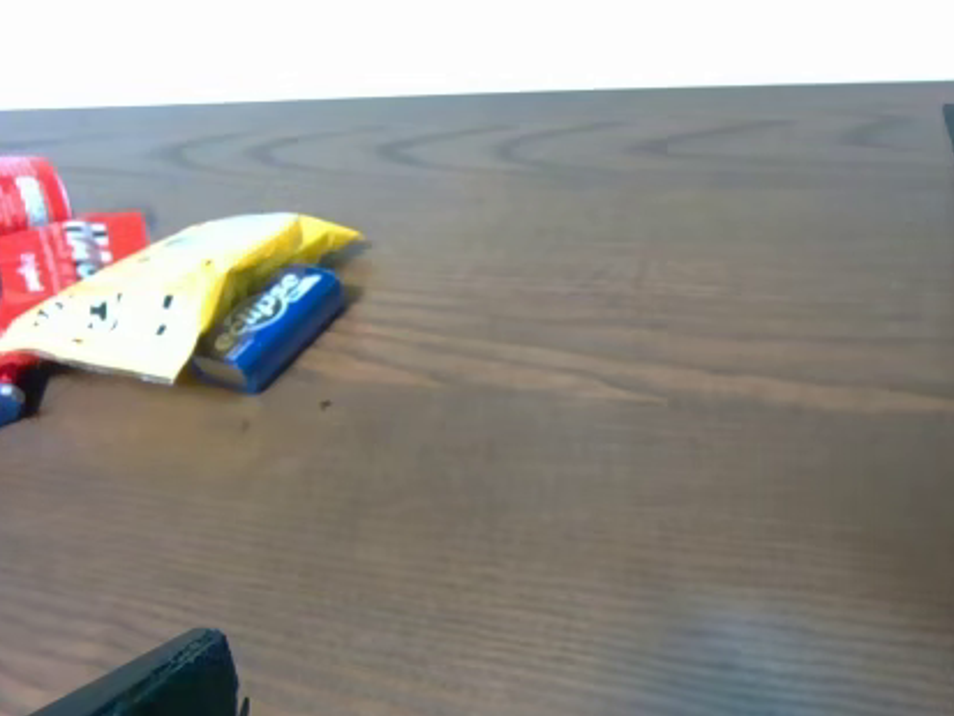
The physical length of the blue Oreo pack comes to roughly 8.1 cm.
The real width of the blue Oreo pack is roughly 3.6 cm.
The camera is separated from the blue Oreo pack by 35.8 cm.
